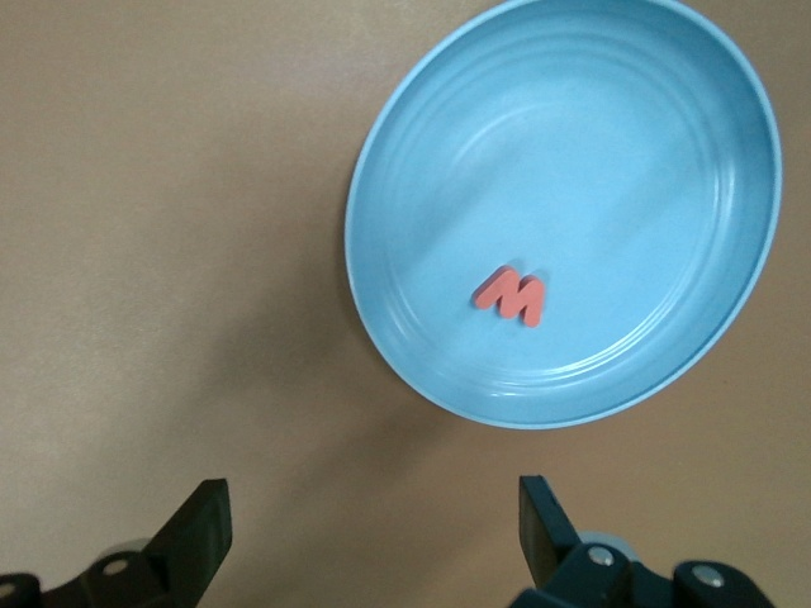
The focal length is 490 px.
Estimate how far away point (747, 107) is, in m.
0.207
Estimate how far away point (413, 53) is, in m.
0.207
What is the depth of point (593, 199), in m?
0.233
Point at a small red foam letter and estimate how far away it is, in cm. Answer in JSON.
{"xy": [516, 294], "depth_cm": 23.9}
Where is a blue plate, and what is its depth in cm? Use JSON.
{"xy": [581, 145], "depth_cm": 22.3}
